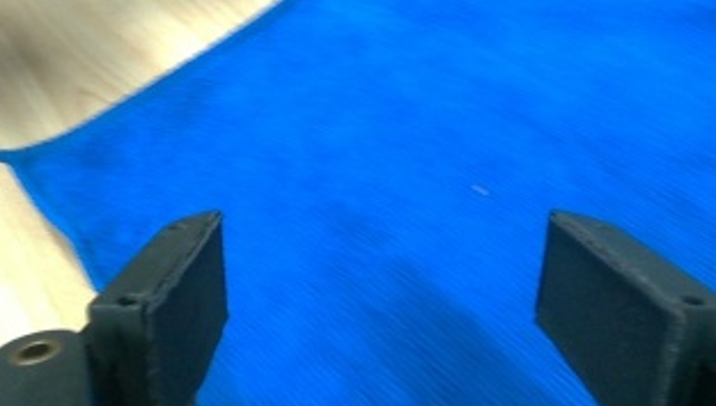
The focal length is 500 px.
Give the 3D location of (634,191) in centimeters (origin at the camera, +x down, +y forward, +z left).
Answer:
(-0.4, 16.0, -8.7)

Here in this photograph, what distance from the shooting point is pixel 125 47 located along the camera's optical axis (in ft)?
0.747

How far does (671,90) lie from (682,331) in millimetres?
145

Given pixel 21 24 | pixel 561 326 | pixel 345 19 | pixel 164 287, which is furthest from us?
pixel 21 24

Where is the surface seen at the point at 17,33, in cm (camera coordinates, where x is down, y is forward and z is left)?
(-8.5, 24.2, 17.0)

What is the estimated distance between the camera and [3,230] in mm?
182

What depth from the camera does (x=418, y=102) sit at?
18.8 cm

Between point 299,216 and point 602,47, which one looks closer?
point 299,216

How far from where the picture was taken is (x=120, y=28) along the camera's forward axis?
23.4 cm

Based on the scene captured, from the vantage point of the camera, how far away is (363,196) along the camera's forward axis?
6.71 inches

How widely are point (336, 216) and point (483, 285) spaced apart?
0.052 metres

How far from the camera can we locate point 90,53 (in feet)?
0.749

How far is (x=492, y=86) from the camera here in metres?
0.188

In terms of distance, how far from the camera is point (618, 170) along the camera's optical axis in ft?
0.540

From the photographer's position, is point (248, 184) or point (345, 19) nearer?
point (248, 184)

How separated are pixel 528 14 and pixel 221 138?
0.436ft

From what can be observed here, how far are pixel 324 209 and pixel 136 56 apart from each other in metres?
0.125

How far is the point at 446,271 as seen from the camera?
0.154 m

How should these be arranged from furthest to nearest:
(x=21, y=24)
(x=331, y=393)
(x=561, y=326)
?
(x=21, y=24) > (x=331, y=393) > (x=561, y=326)

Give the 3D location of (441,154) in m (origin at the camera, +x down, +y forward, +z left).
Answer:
(-0.017, 0.175, -0.029)

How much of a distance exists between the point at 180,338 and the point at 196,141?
12.9cm

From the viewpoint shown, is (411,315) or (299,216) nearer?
(411,315)

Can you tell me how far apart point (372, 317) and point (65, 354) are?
0.099 metres
